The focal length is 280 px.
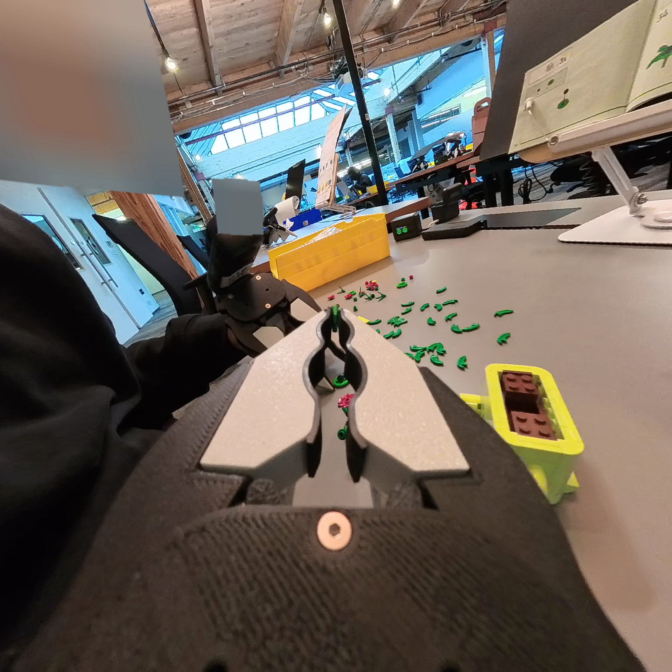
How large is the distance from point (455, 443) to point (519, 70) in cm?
59.2

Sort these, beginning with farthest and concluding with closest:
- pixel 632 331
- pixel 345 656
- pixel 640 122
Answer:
1. pixel 640 122
2. pixel 632 331
3. pixel 345 656

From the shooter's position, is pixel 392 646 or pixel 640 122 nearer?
pixel 392 646

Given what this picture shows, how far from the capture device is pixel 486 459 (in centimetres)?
6.6

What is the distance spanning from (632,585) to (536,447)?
0.058 m

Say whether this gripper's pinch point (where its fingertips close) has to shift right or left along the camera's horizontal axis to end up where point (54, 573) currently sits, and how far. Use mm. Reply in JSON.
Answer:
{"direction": "left", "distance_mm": 164}

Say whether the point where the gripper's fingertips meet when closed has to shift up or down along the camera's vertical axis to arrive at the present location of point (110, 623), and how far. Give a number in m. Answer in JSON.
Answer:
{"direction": "down", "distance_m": 0.055}

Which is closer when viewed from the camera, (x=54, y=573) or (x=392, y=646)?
(x=392, y=646)

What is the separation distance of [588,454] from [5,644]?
0.317 m

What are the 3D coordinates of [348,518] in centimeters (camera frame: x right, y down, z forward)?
(0.2, 3.4, 5.2)

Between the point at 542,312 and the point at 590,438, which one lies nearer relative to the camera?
the point at 590,438

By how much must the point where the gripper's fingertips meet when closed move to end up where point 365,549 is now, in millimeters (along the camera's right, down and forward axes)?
(5, 50, -105)

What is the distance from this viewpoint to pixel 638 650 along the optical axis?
99 mm

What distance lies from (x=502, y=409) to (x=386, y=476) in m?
0.110

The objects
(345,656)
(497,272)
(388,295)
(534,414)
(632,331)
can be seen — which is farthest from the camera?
(388,295)

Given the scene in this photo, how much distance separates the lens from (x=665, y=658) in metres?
0.096

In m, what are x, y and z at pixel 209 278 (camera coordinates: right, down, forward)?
(-0.138, -0.063, 0.308)

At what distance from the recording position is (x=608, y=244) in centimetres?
37.0

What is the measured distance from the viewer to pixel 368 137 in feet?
5.352

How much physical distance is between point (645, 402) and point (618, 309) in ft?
0.404

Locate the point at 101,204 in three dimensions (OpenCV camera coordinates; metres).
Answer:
(-4.148, -2.317, 4.983)

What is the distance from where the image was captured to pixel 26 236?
232mm

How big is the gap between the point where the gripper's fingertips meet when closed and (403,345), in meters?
0.191

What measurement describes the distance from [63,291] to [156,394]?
6.93 inches

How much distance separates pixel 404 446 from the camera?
6.8 centimetres

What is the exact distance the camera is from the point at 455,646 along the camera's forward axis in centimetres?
3.8

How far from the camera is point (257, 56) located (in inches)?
195.67
